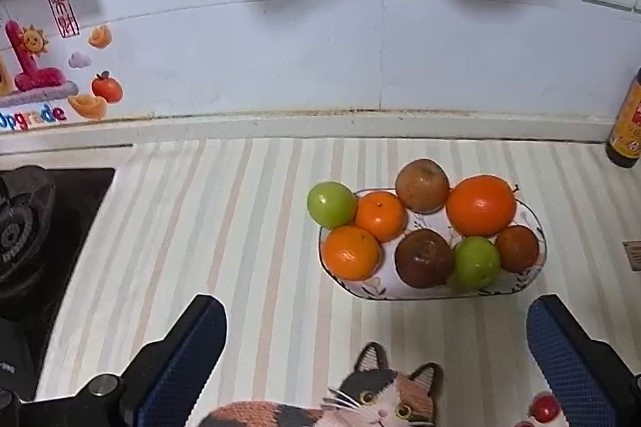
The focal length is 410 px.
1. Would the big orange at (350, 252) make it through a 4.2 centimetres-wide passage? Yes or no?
no
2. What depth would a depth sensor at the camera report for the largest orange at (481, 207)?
Around 45.0 centimetres.
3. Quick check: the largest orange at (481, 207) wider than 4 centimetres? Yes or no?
yes
